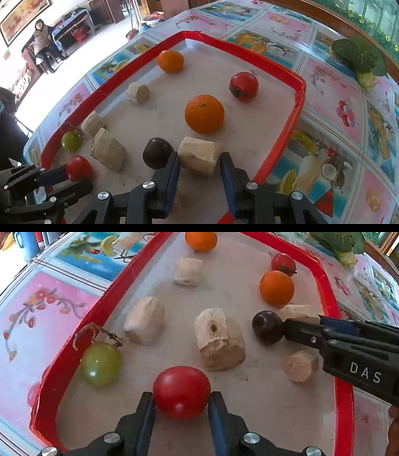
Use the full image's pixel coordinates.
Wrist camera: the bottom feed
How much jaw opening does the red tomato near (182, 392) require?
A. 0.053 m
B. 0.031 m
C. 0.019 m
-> B.
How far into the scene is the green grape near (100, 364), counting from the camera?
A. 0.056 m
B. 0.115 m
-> B.
